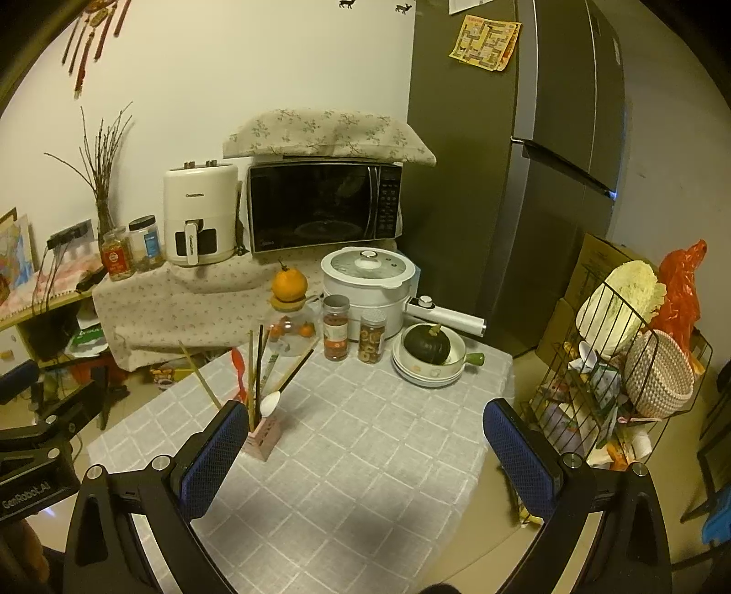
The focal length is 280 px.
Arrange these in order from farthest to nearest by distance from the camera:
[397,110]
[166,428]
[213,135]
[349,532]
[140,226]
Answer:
[397,110], [213,135], [140,226], [166,428], [349,532]

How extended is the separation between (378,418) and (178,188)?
880 millimetres

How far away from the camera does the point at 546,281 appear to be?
1.042 m

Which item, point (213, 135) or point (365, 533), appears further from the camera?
point (213, 135)

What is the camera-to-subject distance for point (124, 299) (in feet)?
2.350

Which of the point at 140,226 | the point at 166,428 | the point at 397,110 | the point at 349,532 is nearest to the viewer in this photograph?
the point at 349,532

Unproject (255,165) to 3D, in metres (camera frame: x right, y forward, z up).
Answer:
(-0.308, 0.650, 0.427)

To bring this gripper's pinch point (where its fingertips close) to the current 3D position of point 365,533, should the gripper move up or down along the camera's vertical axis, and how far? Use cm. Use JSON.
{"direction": "down", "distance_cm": 31.3}

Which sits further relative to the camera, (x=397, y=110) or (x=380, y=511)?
(x=397, y=110)

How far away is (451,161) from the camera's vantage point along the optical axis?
3.085 feet

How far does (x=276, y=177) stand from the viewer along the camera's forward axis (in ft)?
2.283

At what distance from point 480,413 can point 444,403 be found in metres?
0.092

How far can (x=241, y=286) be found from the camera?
87.6cm

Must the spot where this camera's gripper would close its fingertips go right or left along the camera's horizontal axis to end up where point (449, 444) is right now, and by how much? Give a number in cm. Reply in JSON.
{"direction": "right", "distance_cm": 16.9}

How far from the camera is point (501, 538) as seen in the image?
0.567 meters

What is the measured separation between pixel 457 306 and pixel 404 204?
1.854ft

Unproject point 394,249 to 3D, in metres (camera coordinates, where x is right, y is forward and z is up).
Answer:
(0.112, 1.143, 0.292)

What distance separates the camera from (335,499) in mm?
413

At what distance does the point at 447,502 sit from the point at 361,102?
4.855 feet

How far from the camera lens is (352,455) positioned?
491mm

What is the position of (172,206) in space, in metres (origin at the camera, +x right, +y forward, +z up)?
(-0.626, 0.694, 0.367)

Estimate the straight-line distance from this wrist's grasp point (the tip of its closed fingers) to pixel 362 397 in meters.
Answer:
0.506

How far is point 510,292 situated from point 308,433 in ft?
2.710

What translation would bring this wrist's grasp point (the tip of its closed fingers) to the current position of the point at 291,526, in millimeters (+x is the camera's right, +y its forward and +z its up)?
(-126, 232, -304)

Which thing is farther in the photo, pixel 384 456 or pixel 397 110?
pixel 397 110

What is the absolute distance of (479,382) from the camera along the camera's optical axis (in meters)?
0.679

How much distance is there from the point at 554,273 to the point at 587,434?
2.850 ft
